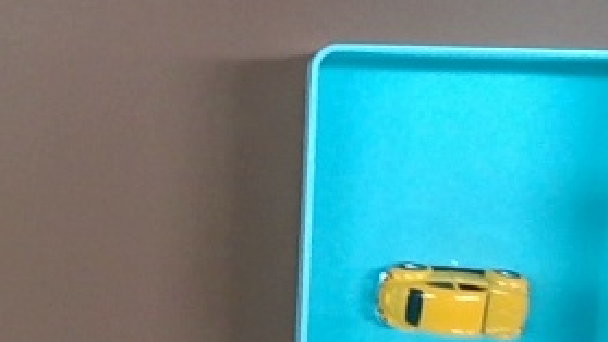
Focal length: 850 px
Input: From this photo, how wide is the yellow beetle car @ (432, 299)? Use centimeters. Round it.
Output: 5cm
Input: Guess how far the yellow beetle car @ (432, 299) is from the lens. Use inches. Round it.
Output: 22in
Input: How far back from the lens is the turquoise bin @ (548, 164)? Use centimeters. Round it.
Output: 60cm
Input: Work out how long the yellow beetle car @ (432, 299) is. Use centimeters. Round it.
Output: 10cm
